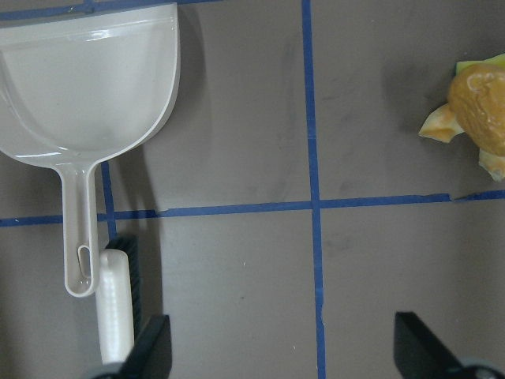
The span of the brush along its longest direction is 5.2 in.
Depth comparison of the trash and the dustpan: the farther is the dustpan.
